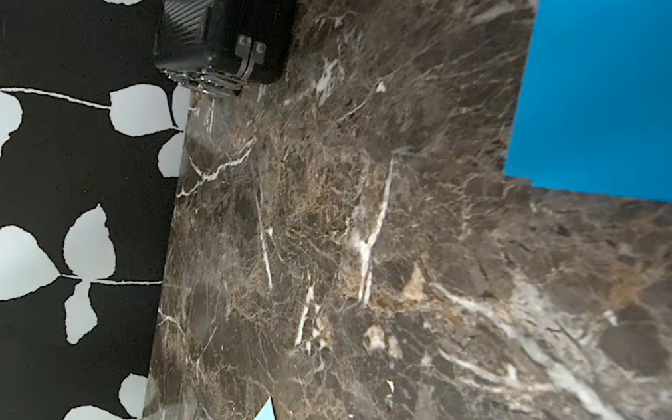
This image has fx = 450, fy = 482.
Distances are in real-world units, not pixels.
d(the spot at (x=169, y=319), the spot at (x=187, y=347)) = 9.9 cm
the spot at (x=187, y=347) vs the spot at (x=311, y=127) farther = the spot at (x=187, y=347)
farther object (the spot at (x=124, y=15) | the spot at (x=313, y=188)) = the spot at (x=124, y=15)
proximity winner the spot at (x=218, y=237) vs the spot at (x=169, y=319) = the spot at (x=218, y=237)
